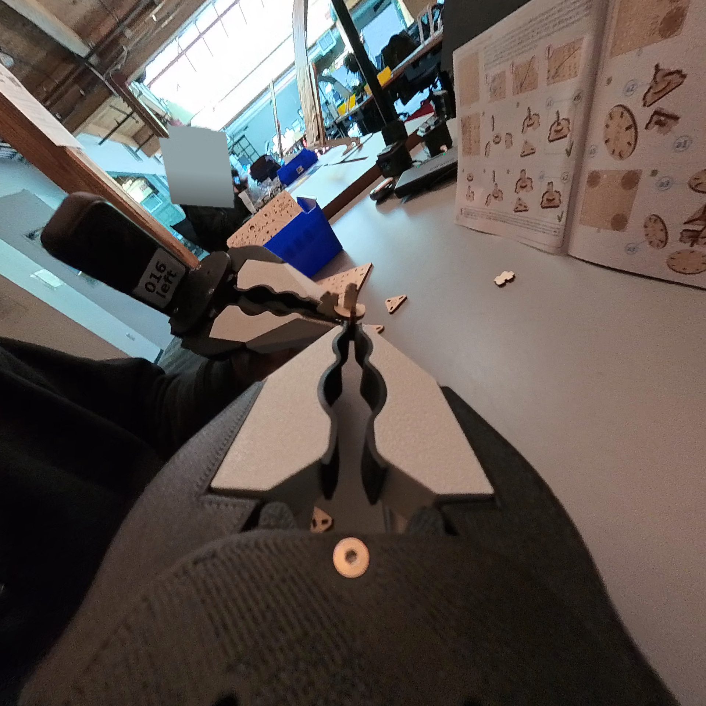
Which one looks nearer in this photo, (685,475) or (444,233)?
(685,475)

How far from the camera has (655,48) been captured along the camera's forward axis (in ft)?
0.525

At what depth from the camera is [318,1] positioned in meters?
4.743

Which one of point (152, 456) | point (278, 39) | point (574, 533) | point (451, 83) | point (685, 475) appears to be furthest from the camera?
point (278, 39)

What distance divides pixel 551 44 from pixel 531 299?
0.578 ft

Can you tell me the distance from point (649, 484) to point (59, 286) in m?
4.968

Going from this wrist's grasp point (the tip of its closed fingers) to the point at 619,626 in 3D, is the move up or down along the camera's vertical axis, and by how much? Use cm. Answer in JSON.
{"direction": "down", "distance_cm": 5.7}

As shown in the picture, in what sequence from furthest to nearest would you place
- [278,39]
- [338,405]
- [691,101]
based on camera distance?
[278,39]
[338,405]
[691,101]

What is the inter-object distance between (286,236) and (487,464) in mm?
543

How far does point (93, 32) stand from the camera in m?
4.153

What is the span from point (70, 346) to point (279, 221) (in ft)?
12.910

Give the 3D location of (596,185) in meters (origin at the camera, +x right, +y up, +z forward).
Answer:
(0.174, 0.119, 0.211)

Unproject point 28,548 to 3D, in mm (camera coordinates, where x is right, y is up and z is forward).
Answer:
(-257, -155, 235)

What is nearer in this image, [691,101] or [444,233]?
[691,101]

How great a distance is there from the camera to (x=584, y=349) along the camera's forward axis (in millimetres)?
195

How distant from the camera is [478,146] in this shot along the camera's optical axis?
0.318m

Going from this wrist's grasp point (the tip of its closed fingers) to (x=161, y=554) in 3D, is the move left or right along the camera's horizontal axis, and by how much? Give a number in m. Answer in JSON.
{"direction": "left", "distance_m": 0.035}

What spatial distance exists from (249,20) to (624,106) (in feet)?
23.616

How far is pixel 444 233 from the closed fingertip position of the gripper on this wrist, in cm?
31.1

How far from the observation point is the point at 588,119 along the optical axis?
0.203 meters

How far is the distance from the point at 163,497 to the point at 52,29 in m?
5.999

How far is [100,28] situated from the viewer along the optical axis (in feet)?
13.672

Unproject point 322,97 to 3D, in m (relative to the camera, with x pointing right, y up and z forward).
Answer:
(-0.459, 3.820, 4.424)

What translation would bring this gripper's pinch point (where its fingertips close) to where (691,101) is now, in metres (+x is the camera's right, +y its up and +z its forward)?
(0.177, 0.117, 0.002)

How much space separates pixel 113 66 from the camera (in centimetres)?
428.9

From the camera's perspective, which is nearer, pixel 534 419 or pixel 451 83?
pixel 534 419

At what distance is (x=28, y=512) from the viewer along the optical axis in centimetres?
24.3
